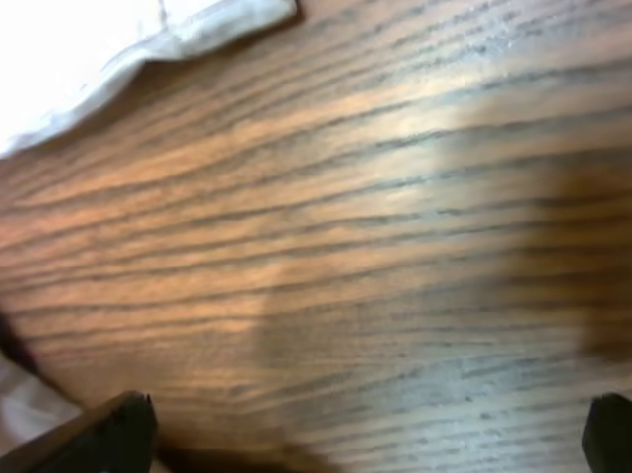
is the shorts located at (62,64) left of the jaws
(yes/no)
yes
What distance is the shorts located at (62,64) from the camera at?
roughly 5.2 in
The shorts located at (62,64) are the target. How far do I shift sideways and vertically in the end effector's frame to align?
left 3.5 in, up 2.5 in
